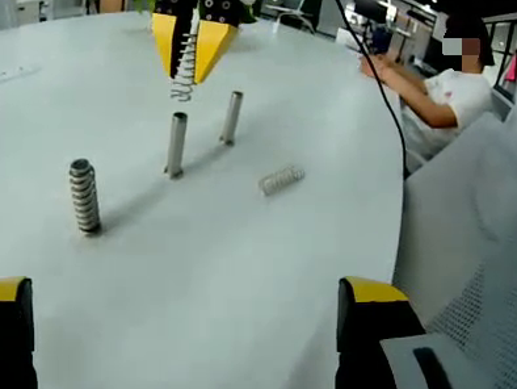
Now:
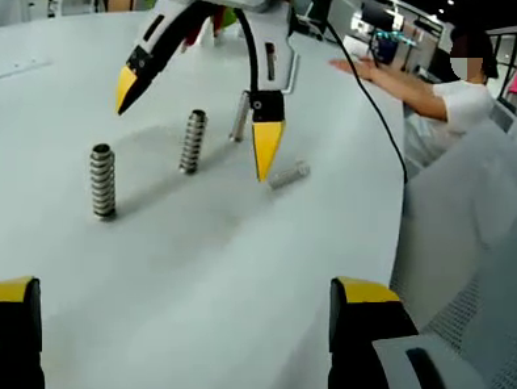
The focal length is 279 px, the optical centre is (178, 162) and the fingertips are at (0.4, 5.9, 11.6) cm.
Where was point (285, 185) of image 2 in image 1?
[279, 189]
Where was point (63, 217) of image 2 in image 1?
[50, 232]
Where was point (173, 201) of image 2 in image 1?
[162, 210]
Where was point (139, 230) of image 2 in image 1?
[126, 244]
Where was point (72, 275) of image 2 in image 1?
[62, 289]
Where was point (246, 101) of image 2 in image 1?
[234, 104]
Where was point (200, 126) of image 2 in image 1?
[182, 128]
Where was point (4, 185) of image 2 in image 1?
out of view
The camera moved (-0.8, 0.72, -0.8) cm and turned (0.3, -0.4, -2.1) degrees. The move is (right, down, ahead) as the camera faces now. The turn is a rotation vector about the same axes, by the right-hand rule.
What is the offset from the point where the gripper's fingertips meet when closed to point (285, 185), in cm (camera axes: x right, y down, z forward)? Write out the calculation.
Same point in image 1: (279, 189)
Lens distortion: small
Without the rotation = (279, 189) rotated by (-0.3, 0.4, 2.1) degrees = (280, 194)
Parallax in y = 194 − 185 = 9 px, too small to triangulate
Depth ≈ 25.6 cm
Right of the camera ≈ 10.4 cm
Down from the camera ≈ 2.2 cm
Offset = (right, down, depth) − fingertips = (10.4, 2.2, 25.6) − (0.4, 5.9, 11.6) = (10.0, -3.7, 14.0) cm
Between the fingers? no
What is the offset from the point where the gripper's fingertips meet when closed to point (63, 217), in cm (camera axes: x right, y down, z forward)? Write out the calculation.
Same point in image 1: (50, 232)
Lens distortion: too large to triangulate
Depth ≈ 19.0 cm
Right of the camera ≈ -8.5 cm
Down from the camera ≈ 4.0 cm
Offset = (right, down, depth) − fingertips = (-8.5, 4.0, 19.0) − (0.4, 5.9, 11.6) = (-8.9, -1.9, 7.4) cm
Between the fingers? no
